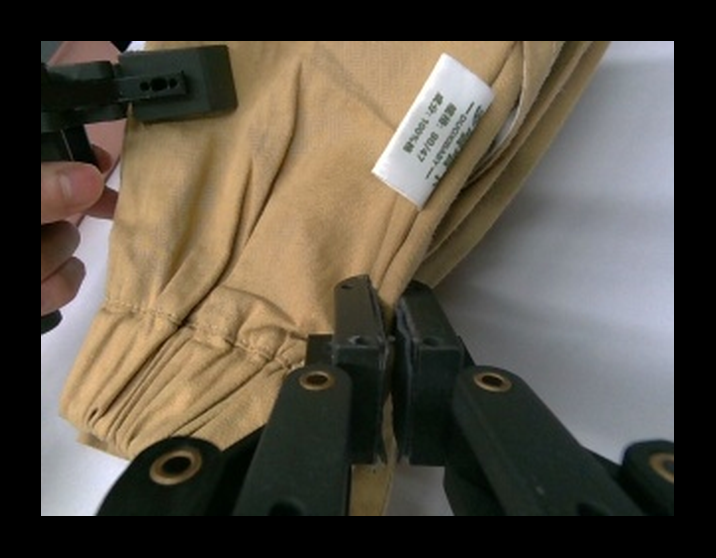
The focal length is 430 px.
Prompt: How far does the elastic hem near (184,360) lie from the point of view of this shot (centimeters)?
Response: 12.9 cm

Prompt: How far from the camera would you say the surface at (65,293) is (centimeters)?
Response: 18.3 cm

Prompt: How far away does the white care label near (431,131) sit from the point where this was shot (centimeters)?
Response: 9.1 cm

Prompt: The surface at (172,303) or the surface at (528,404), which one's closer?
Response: The surface at (528,404)

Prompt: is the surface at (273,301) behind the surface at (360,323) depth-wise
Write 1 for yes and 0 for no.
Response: 1

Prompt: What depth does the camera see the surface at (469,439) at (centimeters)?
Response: 6.2 cm

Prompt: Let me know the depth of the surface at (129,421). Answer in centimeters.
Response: 13.5 cm

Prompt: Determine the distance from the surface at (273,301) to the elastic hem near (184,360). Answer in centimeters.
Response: 3.5 cm

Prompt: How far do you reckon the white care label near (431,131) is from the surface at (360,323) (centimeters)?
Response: 4.3 cm

